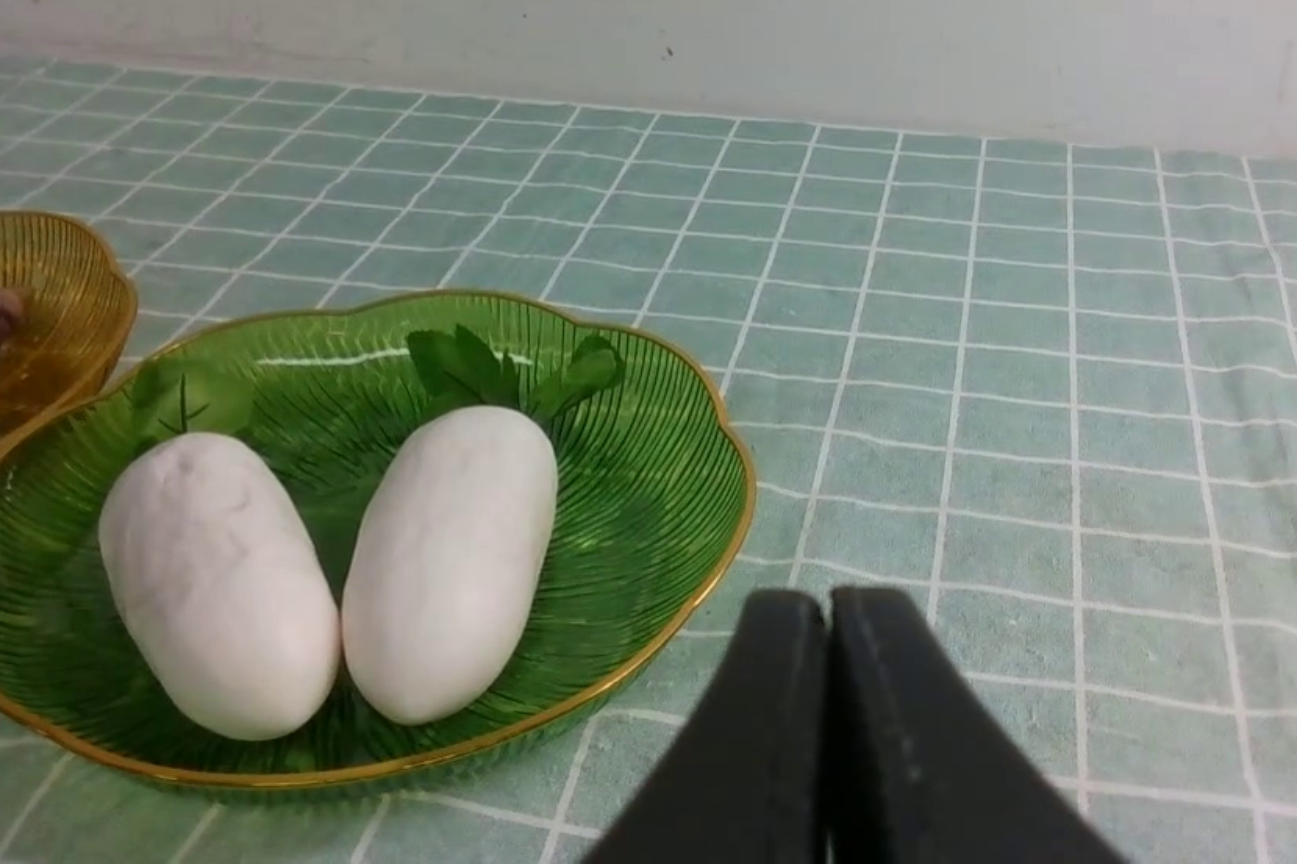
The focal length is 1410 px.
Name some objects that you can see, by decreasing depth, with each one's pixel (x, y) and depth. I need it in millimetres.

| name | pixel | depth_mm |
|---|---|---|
| white oval vegetable | [450, 549] | 425 |
| white oval vegetable | [217, 581] | 408 |

